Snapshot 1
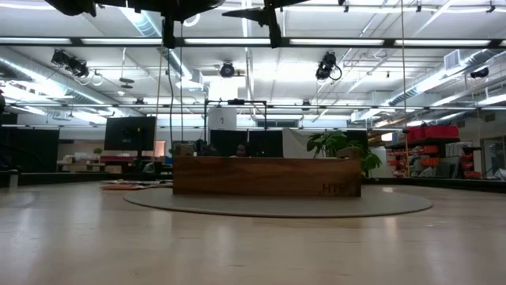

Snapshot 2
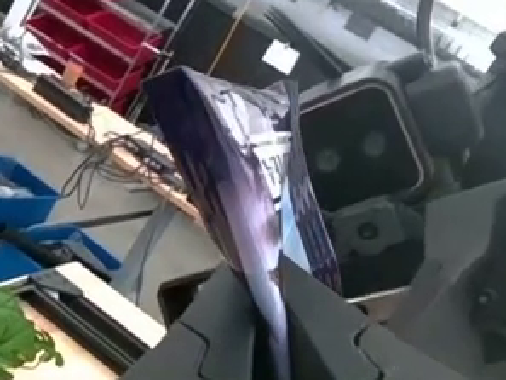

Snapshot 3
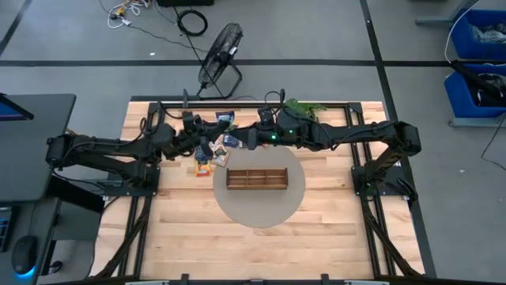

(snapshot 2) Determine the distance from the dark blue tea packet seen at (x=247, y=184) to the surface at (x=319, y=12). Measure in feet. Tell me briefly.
Around 16.7ft, point to point.
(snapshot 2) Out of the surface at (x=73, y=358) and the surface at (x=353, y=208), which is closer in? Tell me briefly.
The surface at (x=353, y=208), by the look of it.
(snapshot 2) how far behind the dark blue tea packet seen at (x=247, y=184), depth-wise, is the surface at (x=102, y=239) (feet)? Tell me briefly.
It's 10.4ft deeper.
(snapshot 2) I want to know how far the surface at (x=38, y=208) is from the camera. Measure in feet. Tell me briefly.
That's 9.0ft.
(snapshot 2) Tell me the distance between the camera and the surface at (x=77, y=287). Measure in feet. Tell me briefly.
2.5ft from the camera.
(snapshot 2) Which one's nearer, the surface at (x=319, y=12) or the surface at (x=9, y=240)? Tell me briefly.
I'd say the surface at (x=9, y=240).
